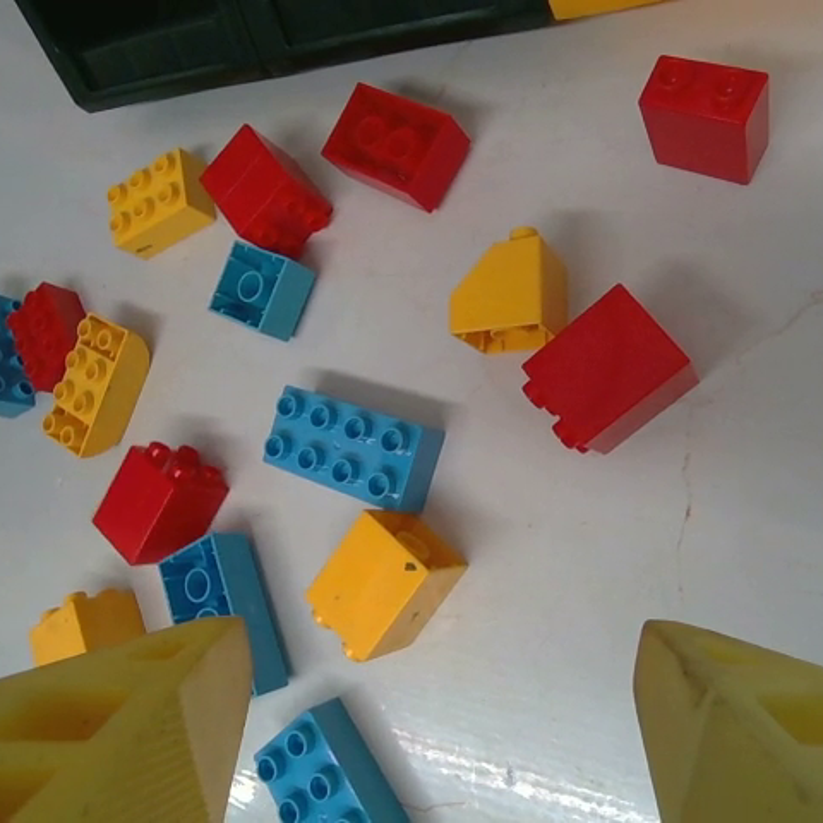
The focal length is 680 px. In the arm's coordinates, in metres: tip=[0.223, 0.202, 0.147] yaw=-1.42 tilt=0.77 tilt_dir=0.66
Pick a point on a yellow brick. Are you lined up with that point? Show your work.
Yellow brick: at (383, 583)
Where the gripper would land if lowered straight down: (624, 588)
Gap right in the picture ~ -0.071 m
Gap up in the picture ~ 0.002 m
Picture right, in the arm's axes = (cos(yaw), sin(yaw)) = (cos(-1.42), sin(-1.42)) = (0.150, -0.989)
Picture up, in the arm's axes = (-sin(yaw), cos(yaw)) = (0.989, 0.150)
Move = gap right * picture right + gap up * picture up = -0.071 * (0.150, -0.989) + 0.002 * (0.989, 0.150) = (-0.009, 0.071) m
Target = tip + move = (0.223, 0.202) + (-0.009, 0.071) = (0.214, 0.273) m
Distance to move = sqrt((-0.009)**2 + 0.071**2) = 0.072 m
Lined up (within 0.02 m)? 0.072 >= 0.02, so no
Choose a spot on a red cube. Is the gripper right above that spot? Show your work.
Red cube: at (607, 367)
Where the gripper would land if lowered straight down: (624, 588)
Gap right in the picture ~ 0.004 m
Gap up in the picture ~ 0.064 m
Picture right, in the arm's axes = (cos(yaw), sin(yaw)) = (cos(-1.42), sin(-1.42)) = (0.150, -0.989)
Picture up, in the arm's axes = (-sin(yaw), cos(yaw)) = (0.989, 0.150)
Move = gap right * picture right + gap up * picture up = 0.004 * (0.150, -0.989) + 0.064 * (0.989, 0.150) = (0.064, 0.006) m
Target = tip + move = (0.223, 0.202) + (0.064, 0.006) = (0.287, 0.208) m
Distance to move = sqrt(0.064**2 + 0.006**2) = 0.064 m
Lined up (within 0.02 m)? 0.064 >= 0.02, so no
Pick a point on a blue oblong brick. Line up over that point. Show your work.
Blue oblong brick: at (354, 448)
Where the gripper would land if lowered straight down: (624, 588)
Gap right in the picture ~ -0.090 m
Gap up in the picture ~ 0.048 m
Picture right, in the arm's axes = (cos(yaw), sin(yaw)) = (cos(-1.42), sin(-1.42)) = (0.150, -0.989)
Picture up, in the arm's axes = (-sin(yaw), cos(yaw)) = (0.989, 0.150)
Move = gap right * picture right + gap up * picture up = -0.090 * (0.150, -0.989) + 0.048 * (0.989, 0.150) = (0.034, 0.096) m
Target = tip + move = (0.223, 0.202) + (0.034, 0.096) = (0.257, 0.298) m
Distance to move = sqrt(0.034**2 + 0.096**2) = 0.102 m
Already lined up (within 0.02 m)? 0.102 >= 0.02, so no
